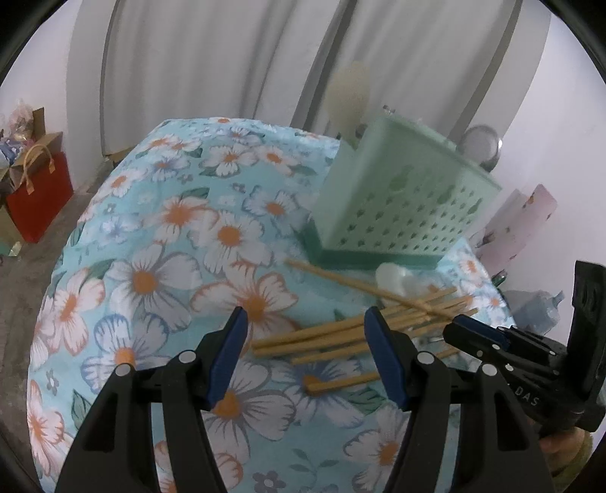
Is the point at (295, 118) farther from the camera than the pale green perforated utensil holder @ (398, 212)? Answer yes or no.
Yes
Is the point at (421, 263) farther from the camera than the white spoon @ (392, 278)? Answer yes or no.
Yes
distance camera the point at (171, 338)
Depth: 12.0 cm.
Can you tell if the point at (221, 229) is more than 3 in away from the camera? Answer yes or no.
Yes
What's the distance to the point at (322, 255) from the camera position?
I'd estimate 20.1 cm.
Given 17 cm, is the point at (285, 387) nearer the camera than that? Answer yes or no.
Yes
